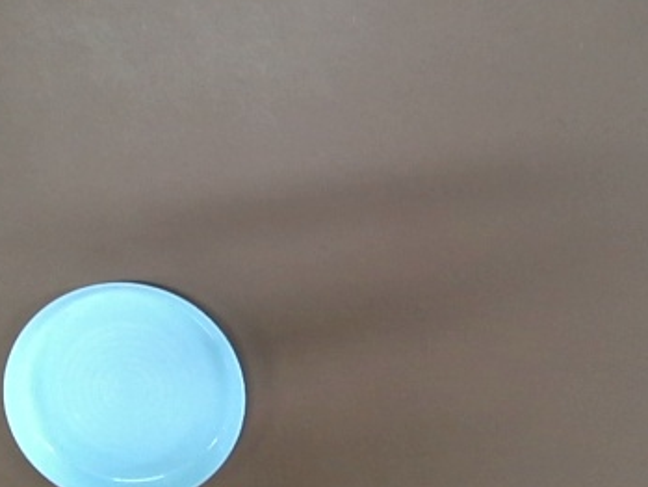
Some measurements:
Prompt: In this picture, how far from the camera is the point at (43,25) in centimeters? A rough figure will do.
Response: 50 cm

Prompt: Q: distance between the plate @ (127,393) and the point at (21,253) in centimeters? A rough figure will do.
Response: 13 cm

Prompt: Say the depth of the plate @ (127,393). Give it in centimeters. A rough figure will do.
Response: 55 cm

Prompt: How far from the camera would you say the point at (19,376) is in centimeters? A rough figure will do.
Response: 54 cm

